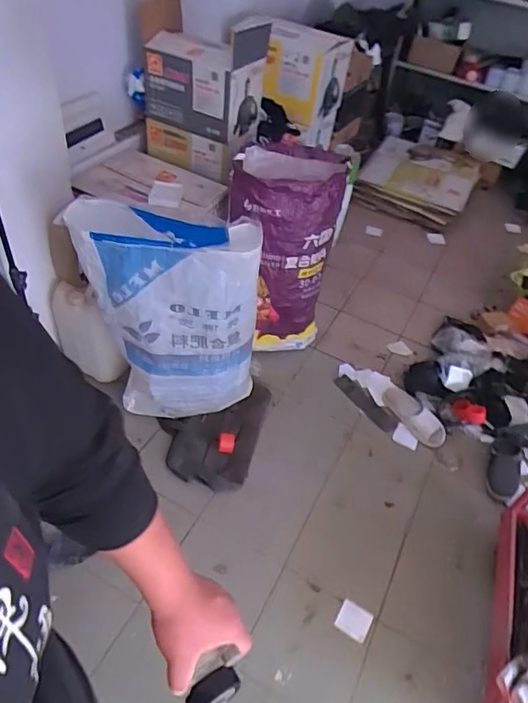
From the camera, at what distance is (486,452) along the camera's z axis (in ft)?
6.171

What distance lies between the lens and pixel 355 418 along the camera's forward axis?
1917mm

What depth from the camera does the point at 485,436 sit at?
6.287ft

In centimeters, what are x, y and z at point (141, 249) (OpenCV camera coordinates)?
(-30.1, -25.3, 125.6)

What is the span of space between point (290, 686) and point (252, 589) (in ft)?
0.857

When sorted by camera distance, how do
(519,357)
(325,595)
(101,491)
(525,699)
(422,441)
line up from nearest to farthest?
(101,491) → (525,699) → (325,595) → (422,441) → (519,357)

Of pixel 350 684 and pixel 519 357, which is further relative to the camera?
pixel 519 357

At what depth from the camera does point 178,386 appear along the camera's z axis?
5.214 ft

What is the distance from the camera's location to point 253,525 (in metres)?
1.606

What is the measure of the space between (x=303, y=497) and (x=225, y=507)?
25.6cm

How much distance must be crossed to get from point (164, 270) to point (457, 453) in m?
1.270

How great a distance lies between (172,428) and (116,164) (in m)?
0.949

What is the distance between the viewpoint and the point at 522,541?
150.8 centimetres

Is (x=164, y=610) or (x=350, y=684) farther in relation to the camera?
(x=350, y=684)

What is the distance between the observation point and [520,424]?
1917mm

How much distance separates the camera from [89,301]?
160.0 centimetres

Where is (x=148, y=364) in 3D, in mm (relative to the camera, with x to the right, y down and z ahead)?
(-348, 40, 1537)

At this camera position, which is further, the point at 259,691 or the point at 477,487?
the point at 477,487

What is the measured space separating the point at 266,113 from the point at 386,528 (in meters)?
1.561

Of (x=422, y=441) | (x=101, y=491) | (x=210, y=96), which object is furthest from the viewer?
(x=422, y=441)

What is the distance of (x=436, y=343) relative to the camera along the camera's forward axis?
2.202m

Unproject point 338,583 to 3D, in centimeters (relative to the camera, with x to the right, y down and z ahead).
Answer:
(22.1, 69.3, 152.0)

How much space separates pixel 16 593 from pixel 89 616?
1326 mm
